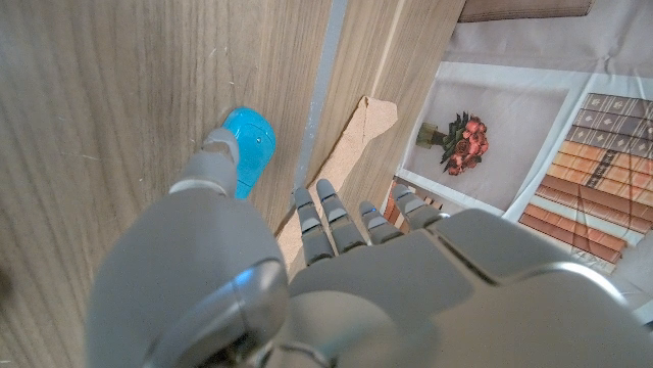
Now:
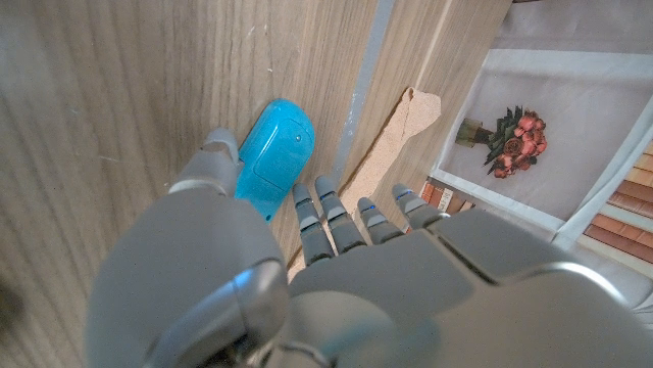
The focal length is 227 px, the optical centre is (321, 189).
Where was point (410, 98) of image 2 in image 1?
[366, 105]
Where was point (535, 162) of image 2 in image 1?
[480, 160]
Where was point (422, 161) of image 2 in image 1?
[386, 161]
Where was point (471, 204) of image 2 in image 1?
[431, 200]
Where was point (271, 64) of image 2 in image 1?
[233, 78]
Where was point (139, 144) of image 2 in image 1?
[116, 145]
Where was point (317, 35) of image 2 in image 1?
[273, 53]
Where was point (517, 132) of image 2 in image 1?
[465, 134]
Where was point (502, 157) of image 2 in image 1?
[454, 157]
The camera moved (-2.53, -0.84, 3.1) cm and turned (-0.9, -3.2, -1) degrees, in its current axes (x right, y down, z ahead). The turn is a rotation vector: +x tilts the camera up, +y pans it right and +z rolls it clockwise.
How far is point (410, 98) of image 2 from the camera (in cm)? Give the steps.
Same point in image 1: (366, 105)
Lens distortion: small, but non-square pixels can throw off triangulation
Depth ≈ 26.6 cm
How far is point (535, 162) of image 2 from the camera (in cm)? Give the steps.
Same point in image 1: (480, 160)
Lens distortion: small
Without the rotation = (480, 160) rotated by (0.9, 3.2, 1) degrees = (501, 158)
Disparity in x = 501 - 535 = -34 px
Pixels from centre = 501 - 321 = 180 px
Depth = (focal length * move right - pixels from centre * move ahead) / disparity = (227 * (-2.53) - 180 * 3.1) / (-34) = (-574.31 - 558) / (-34) = -1132.31 / (-34) = 33.3 cm
